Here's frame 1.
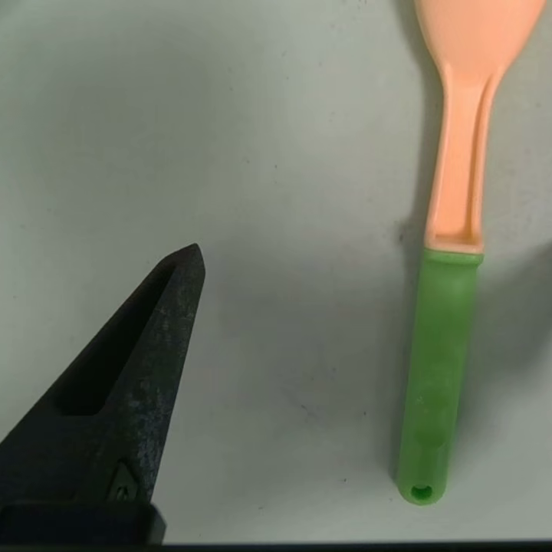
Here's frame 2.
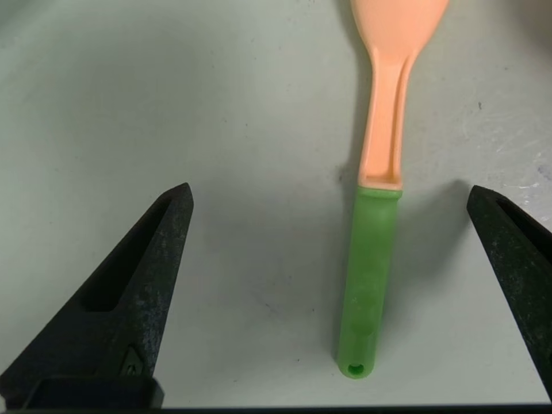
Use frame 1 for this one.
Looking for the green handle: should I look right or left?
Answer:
Right.
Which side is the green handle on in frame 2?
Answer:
Right.
